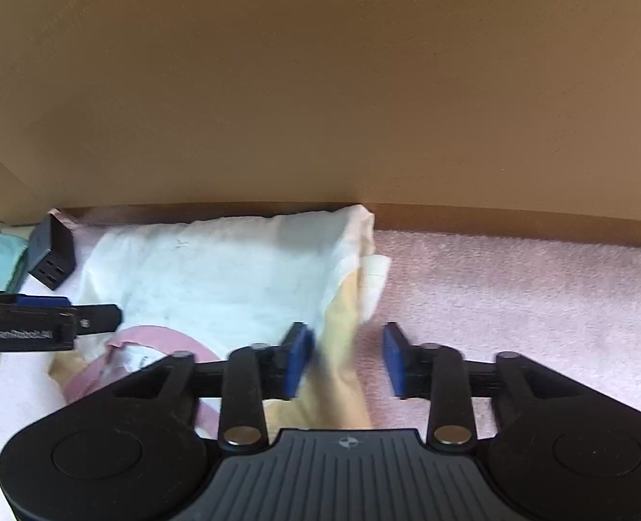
The camera sees the point at (x=271, y=167) at a depth of 14.4 centimetres.
The camera sees the point at (x=137, y=127) at a depth of 13.4 centimetres.
The camera sees the point at (x=303, y=18) at a depth of 7.6 centimetres.
The camera sees the point at (x=144, y=168) at a depth of 16.6 centimetres.
